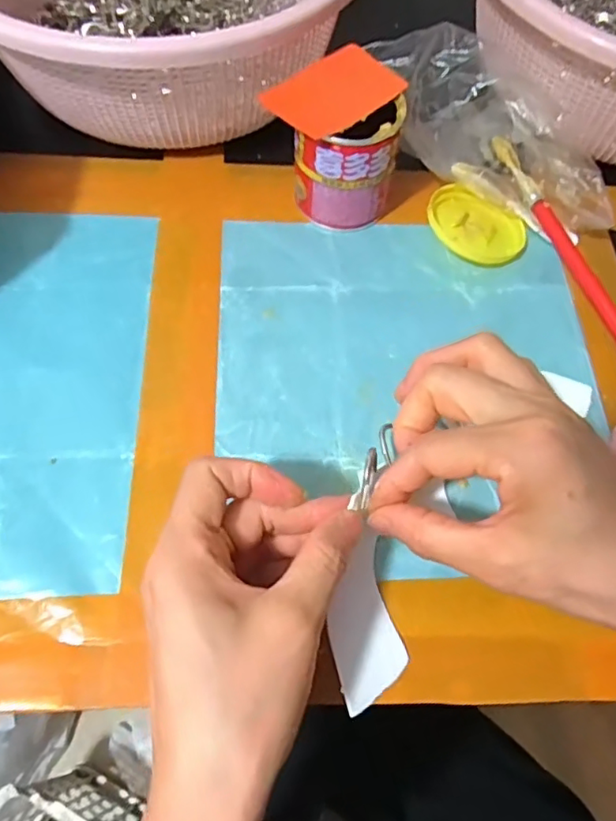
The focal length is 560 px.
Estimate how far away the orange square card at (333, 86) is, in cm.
33.1
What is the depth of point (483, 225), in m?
0.371
